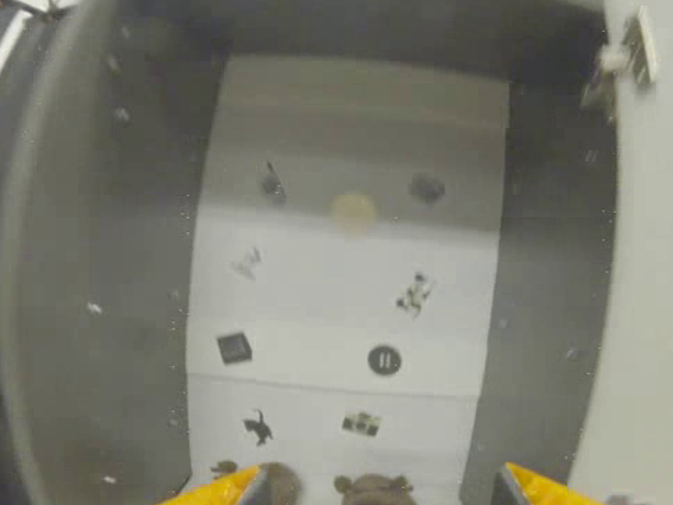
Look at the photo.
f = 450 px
dist the shoe cabinet at (74, 253) to point (477, 212) = 41.2cm.
closest between point (581, 149) and point (470, 387) = Point (581, 149).
point (581, 149) to point (403, 402) straight line = 36.1cm.
farther object (point (580, 486) | the shoe cabinet at (74, 253)) = The shoe cabinet at (74, 253).
